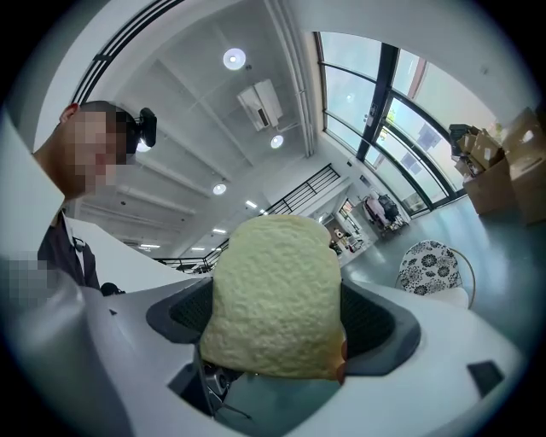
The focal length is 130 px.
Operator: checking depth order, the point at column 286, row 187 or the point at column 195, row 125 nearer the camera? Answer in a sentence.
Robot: The point at column 195, row 125 is in front.
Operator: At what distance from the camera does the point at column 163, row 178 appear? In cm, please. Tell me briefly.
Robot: 382cm from the camera.
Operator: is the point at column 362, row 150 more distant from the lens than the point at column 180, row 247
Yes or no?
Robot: No.
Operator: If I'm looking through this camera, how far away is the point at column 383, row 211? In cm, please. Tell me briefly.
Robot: 310cm from the camera.
